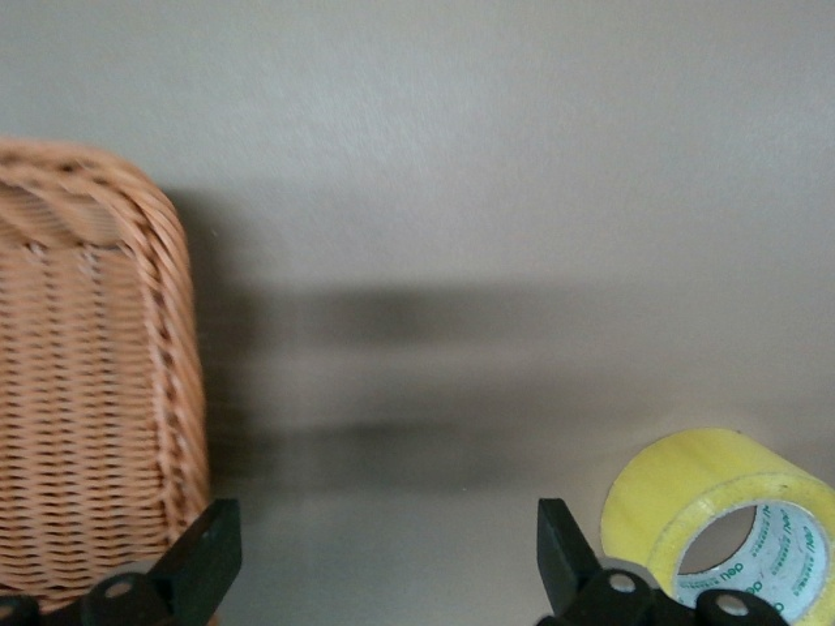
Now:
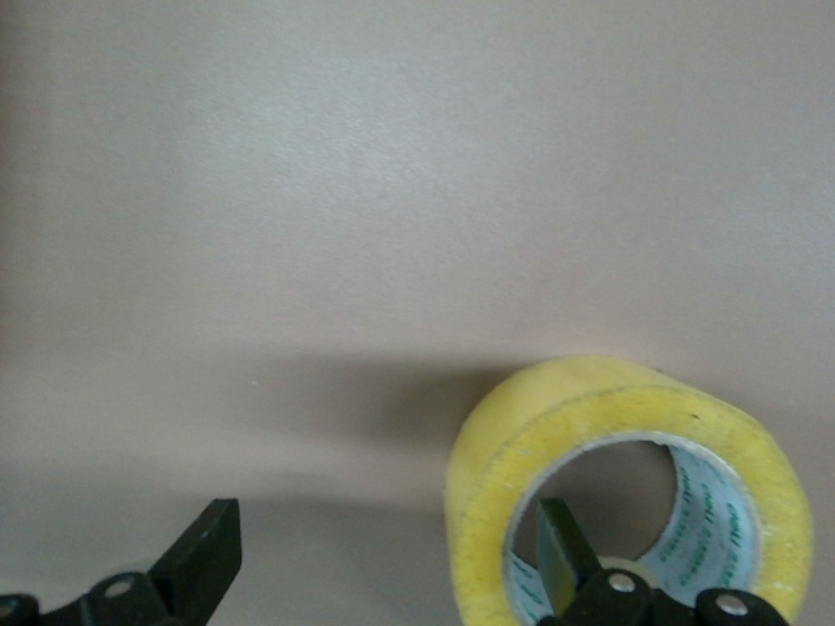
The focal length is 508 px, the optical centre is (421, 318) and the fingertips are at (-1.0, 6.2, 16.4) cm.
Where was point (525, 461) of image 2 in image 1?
[682, 530]
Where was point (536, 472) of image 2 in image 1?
[689, 536]
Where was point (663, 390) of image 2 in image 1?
[764, 475]
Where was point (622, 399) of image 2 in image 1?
[739, 484]
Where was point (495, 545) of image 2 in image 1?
[667, 582]
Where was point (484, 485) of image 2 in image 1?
[658, 549]
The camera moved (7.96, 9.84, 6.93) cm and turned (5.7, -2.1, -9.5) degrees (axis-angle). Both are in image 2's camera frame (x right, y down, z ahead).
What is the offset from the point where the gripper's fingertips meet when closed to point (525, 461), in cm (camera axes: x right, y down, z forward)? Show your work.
Same point in image 1: (682, 530)
Lens distortion: small
With the camera's turn undone = (682, 530) rotated by (-5.7, 2.1, 9.5) degrees = (675, 643)
Shift in y = 643 − 461 = 182 px
Pixels from centre = 643 − 318 = 325 px
Depth = (focal length × move down − pixels from centre × move ahead) ÷ shift = (508 × 9.84 − 325 × 6.93) ÷ 182 = (4998.72 − 2252.25) ÷ 182 = 2746.47 ÷ 182 = 15.1 cm
Right of the camera = (x − centre x) × depth ÷ focal length = (525 − 421) × 15.1 ÷ 508 = 3.1 cm
Down from the camera = (y − centre y) × depth ÷ focal length = (461 − 318) × 15.1 ÷ 508 = 4.3 cm
Offset = (right, down, depth) − fingertips = (3.1, 4.3, 15.1) − (-1.0, 6.2, 16.4) = (4.1, -1.9, -1.3) cm
Between the fingers? no
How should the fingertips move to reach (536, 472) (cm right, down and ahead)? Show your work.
Same point in image 1: (689, 536)
Lens distortion: small
With the camera's turn undone = (689, 536) rotated by (-5.7, 2.1, 9.5) degrees = (681, 651)
Shift in y = 651 − 472 = 179 px
Pixels from centre = 651 − 318 = 333 px
Depth = (focal length × move down − pixels from centre × move ahead) ÷ shift = (508 × 9.84 − 333 × 6.93) ÷ 179 = (4998.72 − 2307.69) ÷ 179 = 2691.03 ÷ 179 = 15.0 cm
Right of the camera = (x − centre x) × depth ÷ focal length = (536 − 421) × 15.0 ÷ 508 = 3.4 cm
Down from the camera = (y − centre y) × depth ÷ focal length = (472 − 318) × 15.0 ÷ 508 = 4.5 cm
Offset = (right, down, depth) − fingertips = (3.4, 4.5, 15.0) − (-1.0, 6.2, 16.4) = (4.4, -1.7, -1.4) cm
Between the fingers? maybe
